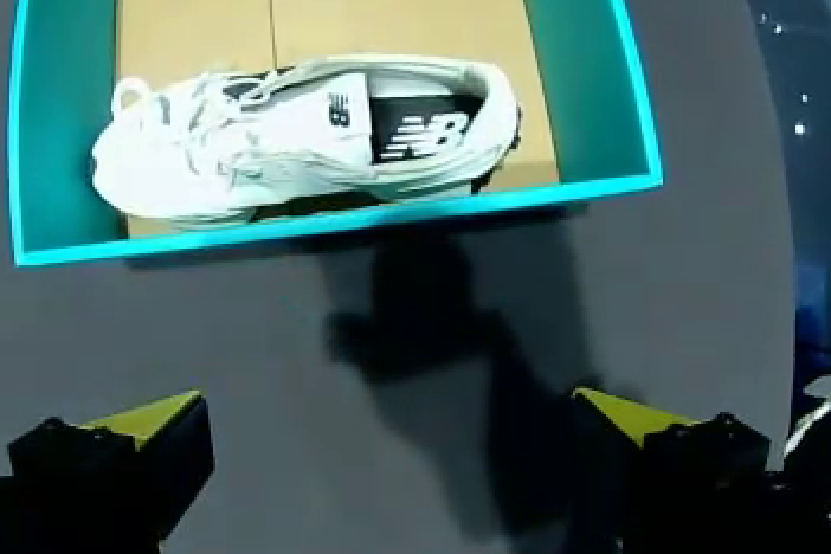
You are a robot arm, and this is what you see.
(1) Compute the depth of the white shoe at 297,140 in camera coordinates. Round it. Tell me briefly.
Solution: The camera sees the white shoe at 297,140 at a depth of 27cm.
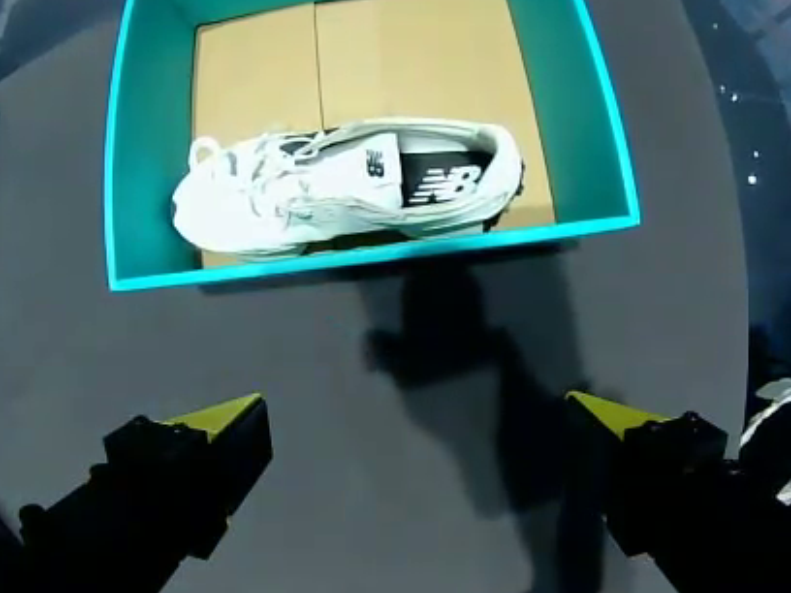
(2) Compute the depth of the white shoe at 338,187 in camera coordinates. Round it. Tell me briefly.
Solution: The camera sees the white shoe at 338,187 at a depth of 28cm.
